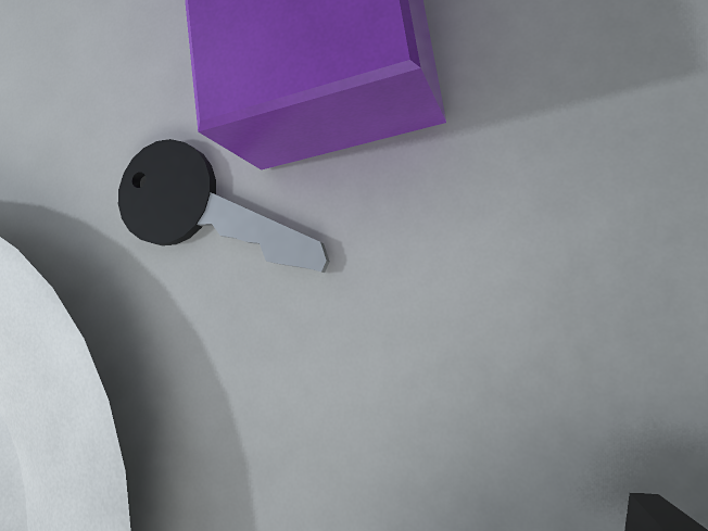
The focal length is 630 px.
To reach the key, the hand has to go left.
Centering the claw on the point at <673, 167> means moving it 7.8cm right and 4.3cm up.
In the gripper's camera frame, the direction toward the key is up.
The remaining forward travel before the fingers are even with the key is 7.0cm.
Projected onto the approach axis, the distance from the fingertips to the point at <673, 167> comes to 4.3cm.
